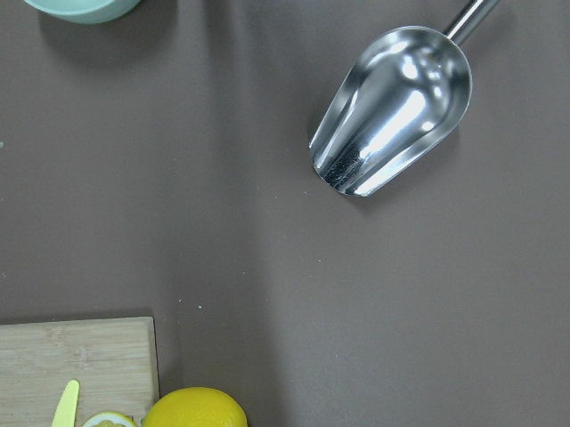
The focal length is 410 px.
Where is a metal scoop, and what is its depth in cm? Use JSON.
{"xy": [404, 93], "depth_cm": 34.8}
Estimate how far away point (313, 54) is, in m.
0.38
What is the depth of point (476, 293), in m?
0.37
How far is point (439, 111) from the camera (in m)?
0.34
